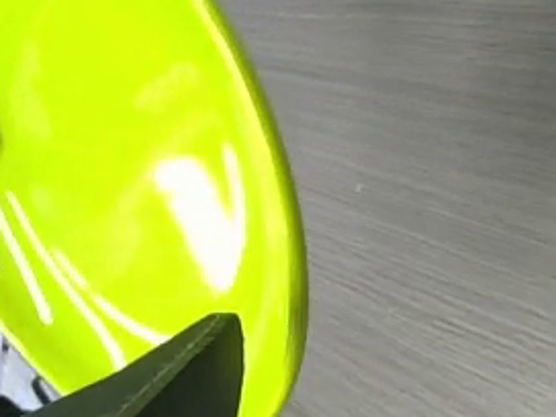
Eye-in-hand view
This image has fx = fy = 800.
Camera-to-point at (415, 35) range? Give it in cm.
39.9
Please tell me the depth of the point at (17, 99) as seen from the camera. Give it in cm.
22.8
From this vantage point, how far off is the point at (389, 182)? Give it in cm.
41.2
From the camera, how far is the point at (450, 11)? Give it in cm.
38.1
